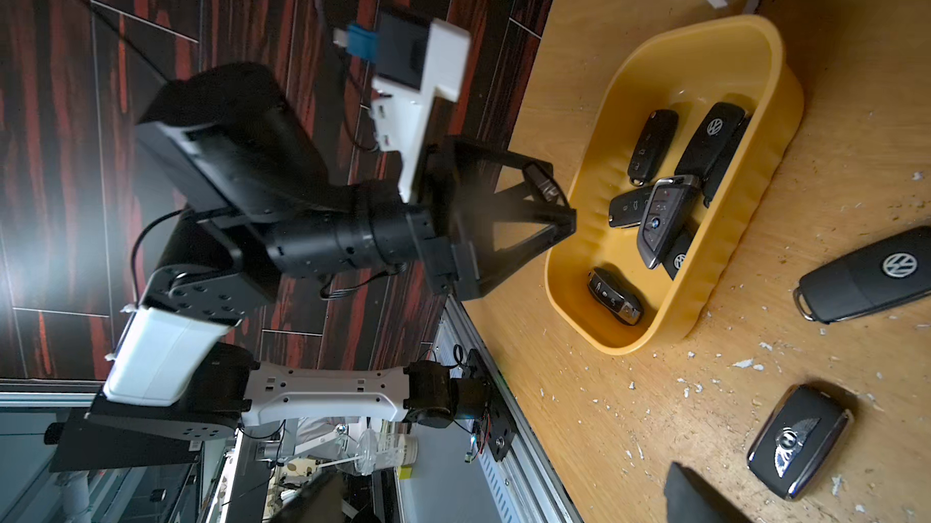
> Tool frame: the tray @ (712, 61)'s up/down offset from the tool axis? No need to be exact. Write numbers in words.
up by twelve centimetres
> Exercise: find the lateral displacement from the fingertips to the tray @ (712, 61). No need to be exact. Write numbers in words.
right by eighteen centimetres
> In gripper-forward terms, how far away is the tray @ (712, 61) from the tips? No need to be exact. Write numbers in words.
twenty-eight centimetres
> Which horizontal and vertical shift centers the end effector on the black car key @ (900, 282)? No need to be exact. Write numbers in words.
right by twenty-two centimetres, up by one centimetre
